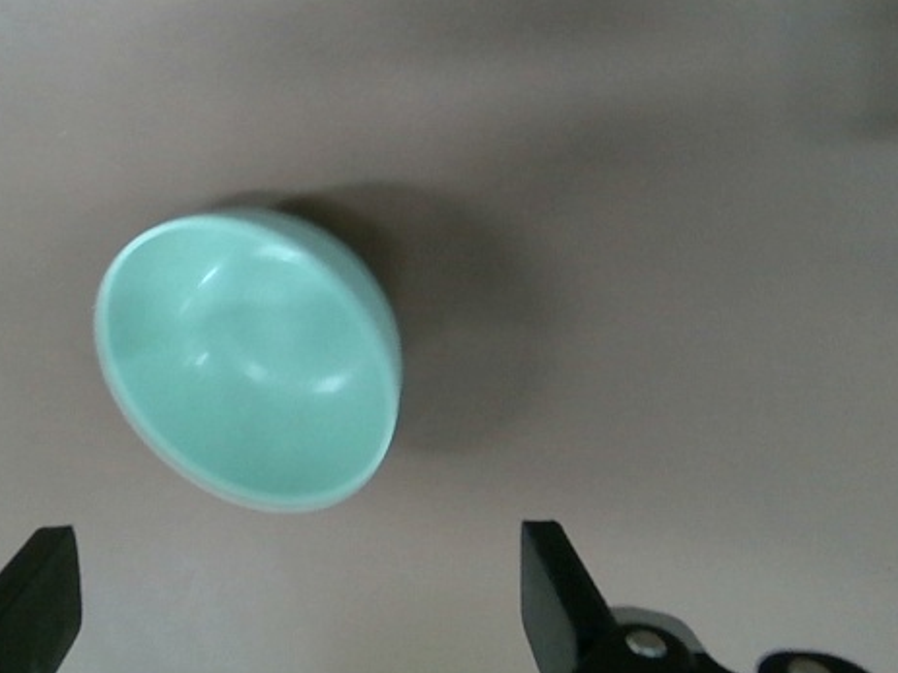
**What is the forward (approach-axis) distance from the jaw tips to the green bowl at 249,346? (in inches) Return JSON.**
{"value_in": 7.5}

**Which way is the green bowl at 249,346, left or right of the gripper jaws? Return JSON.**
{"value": "left"}

